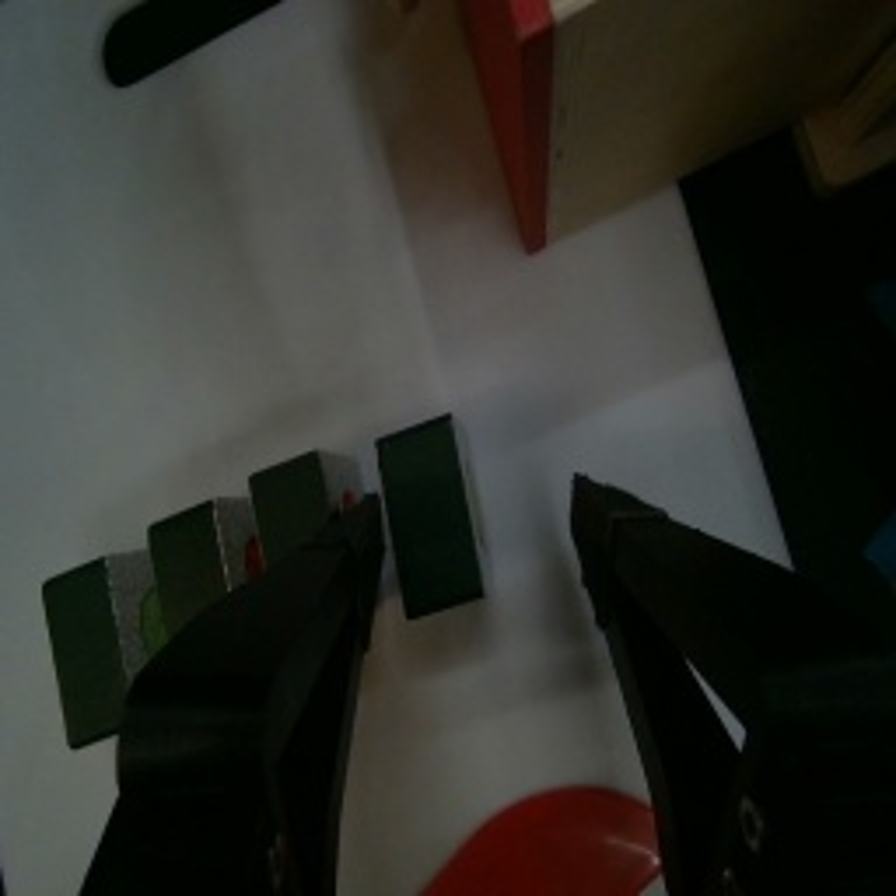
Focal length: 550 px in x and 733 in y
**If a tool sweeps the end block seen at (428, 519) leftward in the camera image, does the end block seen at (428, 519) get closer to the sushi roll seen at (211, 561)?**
Yes

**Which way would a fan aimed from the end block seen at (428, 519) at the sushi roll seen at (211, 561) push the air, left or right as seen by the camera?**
Left

